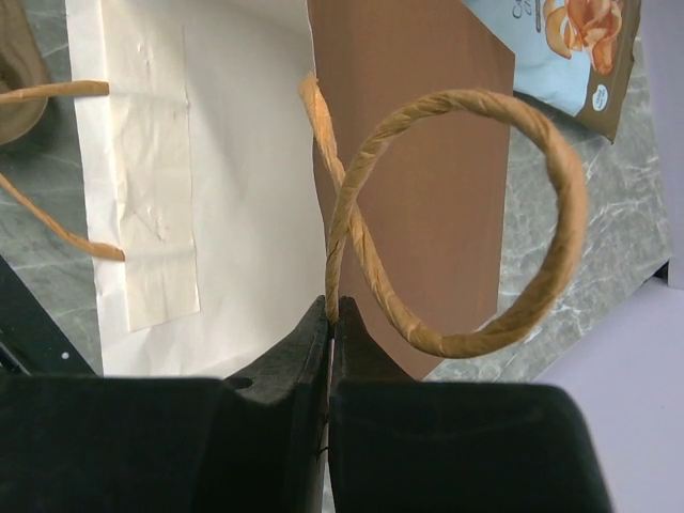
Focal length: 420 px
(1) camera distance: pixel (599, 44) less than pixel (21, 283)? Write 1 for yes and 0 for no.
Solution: 0
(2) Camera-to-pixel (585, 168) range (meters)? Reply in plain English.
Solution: Somewhere near 0.52m.
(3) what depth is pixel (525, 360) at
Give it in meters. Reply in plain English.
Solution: I'd say 0.53m.
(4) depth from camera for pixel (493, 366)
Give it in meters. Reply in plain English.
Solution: I'd estimate 0.50m.
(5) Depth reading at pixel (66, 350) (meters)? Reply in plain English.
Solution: 0.31m or so.
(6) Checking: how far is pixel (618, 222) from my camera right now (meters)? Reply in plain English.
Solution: 0.57m or so.
